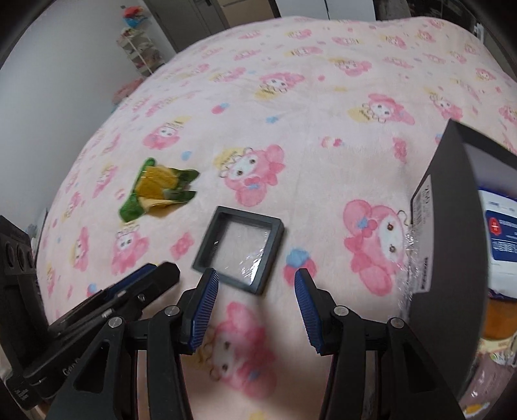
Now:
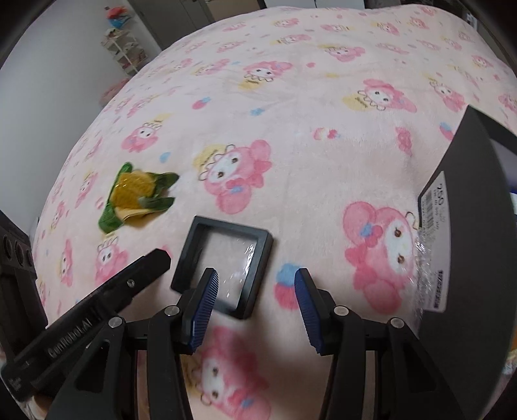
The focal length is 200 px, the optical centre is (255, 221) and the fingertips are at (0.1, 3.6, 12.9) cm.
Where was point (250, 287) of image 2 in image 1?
[263, 267]
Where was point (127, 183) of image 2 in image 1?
[152, 175]
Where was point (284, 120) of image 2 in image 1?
[296, 128]
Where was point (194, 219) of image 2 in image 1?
[217, 208]
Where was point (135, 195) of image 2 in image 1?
[160, 187]
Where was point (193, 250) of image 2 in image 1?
[213, 236]
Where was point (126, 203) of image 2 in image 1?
[150, 193]
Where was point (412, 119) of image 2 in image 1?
[409, 131]
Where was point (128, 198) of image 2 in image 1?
[153, 189]
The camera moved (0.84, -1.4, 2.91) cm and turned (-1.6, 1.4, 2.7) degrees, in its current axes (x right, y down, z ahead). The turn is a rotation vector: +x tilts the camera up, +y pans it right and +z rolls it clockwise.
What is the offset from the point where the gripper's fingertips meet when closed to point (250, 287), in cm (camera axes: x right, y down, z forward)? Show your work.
Match in image 1: (263, 267)
Lens distortion: too large to triangulate
Depth ~ 13.5 cm
Right of the camera ~ -0.4 cm
Down from the camera ~ 4.7 cm
Offset = (right, down, depth) - fingertips = (-0.4, 4.7, 13.5) - (0.1, 3.6, 12.9) = (-0.5, 1.1, 0.6) cm
Between the fingers? maybe
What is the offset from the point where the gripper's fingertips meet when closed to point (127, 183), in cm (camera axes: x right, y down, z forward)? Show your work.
Match in image 1: (152, 175)
Lens distortion: too large to triangulate
Depth ~ 19.2 cm
Right of the camera ~ -14.8 cm
Down from the camera ~ -4.3 cm
Offset = (right, down, depth) - fingertips = (-14.8, -4.3, 19.2) - (0.1, 3.6, 12.9) = (-14.9, -7.9, 6.3) cm
Between the fingers? no
